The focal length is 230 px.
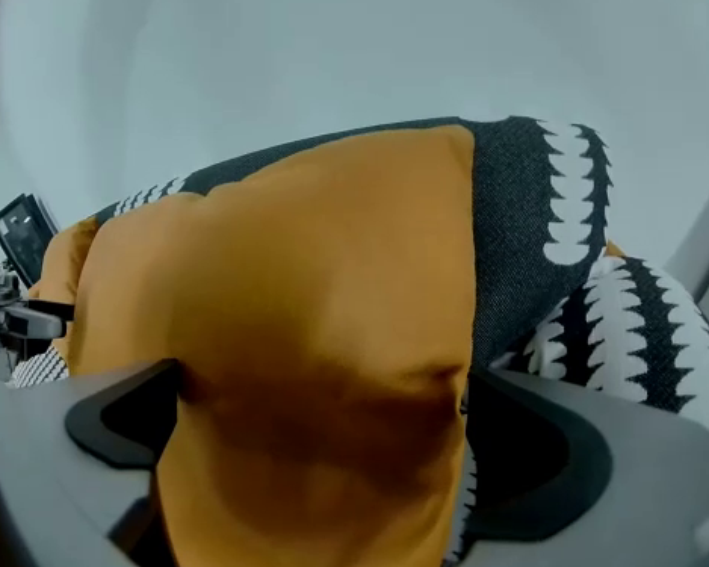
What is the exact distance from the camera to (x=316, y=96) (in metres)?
0.199

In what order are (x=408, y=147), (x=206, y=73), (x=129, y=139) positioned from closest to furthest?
(x=408, y=147), (x=206, y=73), (x=129, y=139)

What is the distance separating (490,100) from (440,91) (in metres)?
0.050

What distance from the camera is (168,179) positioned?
0.312 m

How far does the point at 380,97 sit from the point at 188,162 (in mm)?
313

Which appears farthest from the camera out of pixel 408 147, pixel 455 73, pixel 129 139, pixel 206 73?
pixel 129 139

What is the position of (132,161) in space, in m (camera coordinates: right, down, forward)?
(-0.453, -0.251, 0.300)

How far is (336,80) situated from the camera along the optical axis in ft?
0.609

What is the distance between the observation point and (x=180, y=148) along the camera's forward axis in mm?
268

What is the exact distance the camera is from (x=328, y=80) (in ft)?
0.614

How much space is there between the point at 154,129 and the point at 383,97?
381 millimetres

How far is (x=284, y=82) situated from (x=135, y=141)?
0.355 metres

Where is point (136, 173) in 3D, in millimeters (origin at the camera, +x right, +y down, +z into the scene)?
(-452, -229, 318)

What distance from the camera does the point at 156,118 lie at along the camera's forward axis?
0.776 feet

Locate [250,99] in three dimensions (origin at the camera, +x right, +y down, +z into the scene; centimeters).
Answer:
(-12.1, -22.5, 20.9)

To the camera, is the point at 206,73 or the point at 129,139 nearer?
the point at 206,73

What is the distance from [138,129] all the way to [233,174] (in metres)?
0.291

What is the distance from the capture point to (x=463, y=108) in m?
0.181

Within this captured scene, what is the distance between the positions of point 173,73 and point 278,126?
0.672 ft

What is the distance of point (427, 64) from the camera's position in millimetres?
161

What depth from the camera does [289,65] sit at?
0.179 meters

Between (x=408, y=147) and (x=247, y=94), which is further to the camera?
(x=247, y=94)
